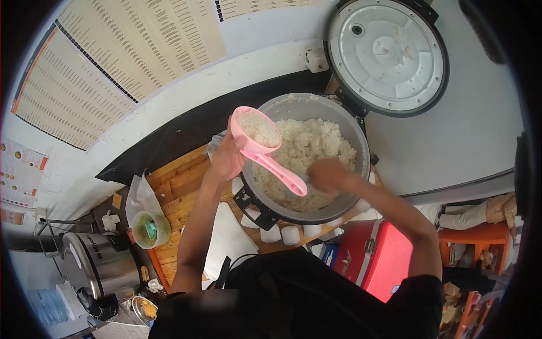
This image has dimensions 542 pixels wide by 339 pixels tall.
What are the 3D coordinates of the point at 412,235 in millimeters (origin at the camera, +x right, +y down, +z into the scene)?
(315, 128, 252)

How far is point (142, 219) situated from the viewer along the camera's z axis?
0.65 m

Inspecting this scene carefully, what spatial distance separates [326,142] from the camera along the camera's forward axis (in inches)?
20.28

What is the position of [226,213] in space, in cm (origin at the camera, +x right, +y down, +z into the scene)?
(-15.5, 15.7, 69.4)

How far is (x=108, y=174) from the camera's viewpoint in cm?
56.4

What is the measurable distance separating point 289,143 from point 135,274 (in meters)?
0.93

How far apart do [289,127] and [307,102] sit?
13.0 cm

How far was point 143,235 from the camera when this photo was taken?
667 millimetres

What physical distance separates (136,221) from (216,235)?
396 mm

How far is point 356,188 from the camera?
0.34m

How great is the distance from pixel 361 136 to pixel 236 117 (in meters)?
0.36

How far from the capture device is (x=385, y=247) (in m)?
0.43

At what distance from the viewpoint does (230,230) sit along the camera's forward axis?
67.8 cm

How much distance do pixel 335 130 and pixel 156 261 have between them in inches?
38.96

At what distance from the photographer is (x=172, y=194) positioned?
0.73m

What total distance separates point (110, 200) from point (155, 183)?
37.0 cm

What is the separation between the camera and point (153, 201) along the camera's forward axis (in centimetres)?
71.1

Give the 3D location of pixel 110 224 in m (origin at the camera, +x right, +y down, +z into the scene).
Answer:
(-0.845, 0.273, 0.641)
